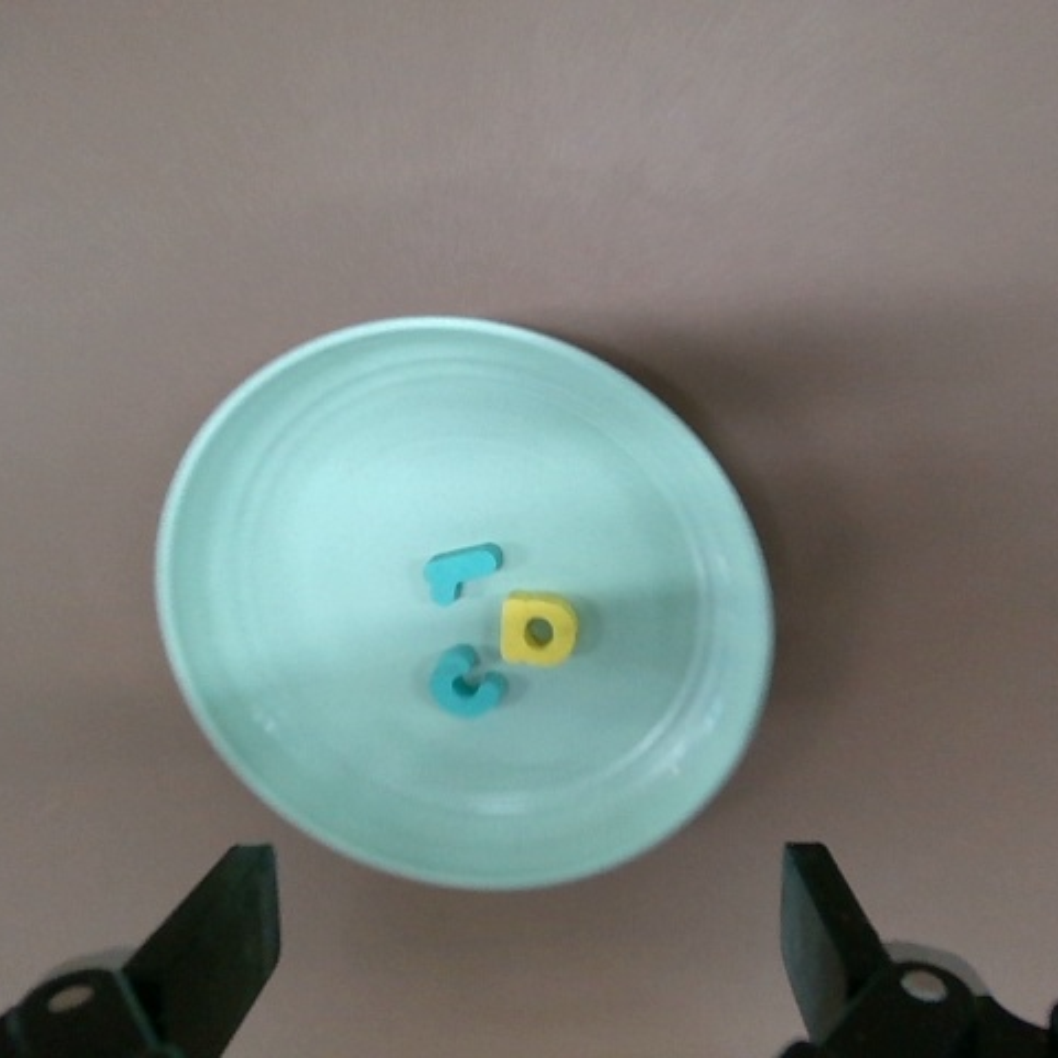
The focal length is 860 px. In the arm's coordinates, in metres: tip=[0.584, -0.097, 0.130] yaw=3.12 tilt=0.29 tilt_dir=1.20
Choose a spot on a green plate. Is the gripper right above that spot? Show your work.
Green plate: pixel (294, 474)
Spot straight below the gripper: (593, 592)
Offset right in the picture ≈ -0.096 m
Offset up in the picture ≈ 0.040 m
Picture right, in the arm's axes = (cos(yaw), sin(yaw)) = (cos(3.12), sin(3.12)) = (-1.000, 0.022)
Picture up, in the arm's axes = (-sin(yaw), cos(yaw)) = (-0.022, -1.000)
Move = offset right · picture right + offset up · picture up = -0.096 · (-1.000, 0.022) + 0.040 · (-0.022, -1.000) = (0.095, -0.042) m
Target = tip + move = (0.584, -0.097) + (0.095, -0.042) = (0.679, -0.139) m
Length of the move = √(0.095² + (-0.042)²) = 0.104 m
Lined up (within 0.02 m)? 0.104 ≥ 0.02, so no
